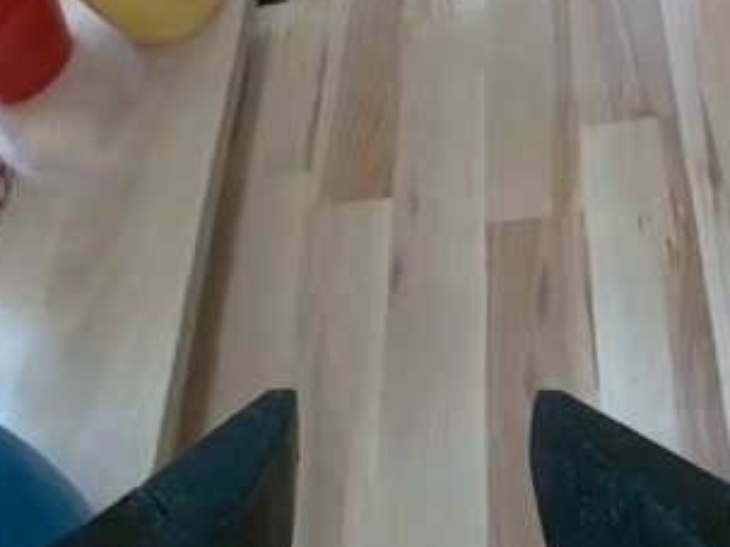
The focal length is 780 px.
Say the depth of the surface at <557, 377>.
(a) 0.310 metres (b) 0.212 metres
(a)
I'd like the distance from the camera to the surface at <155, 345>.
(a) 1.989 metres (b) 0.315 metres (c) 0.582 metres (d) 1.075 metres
(b)
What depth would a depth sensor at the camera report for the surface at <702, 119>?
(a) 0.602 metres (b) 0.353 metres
(b)
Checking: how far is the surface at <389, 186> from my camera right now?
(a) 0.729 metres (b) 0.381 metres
(b)
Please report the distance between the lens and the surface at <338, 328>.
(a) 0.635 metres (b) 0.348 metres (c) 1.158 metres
(b)
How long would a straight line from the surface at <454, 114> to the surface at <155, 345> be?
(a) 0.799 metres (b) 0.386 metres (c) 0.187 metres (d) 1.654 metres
(c)
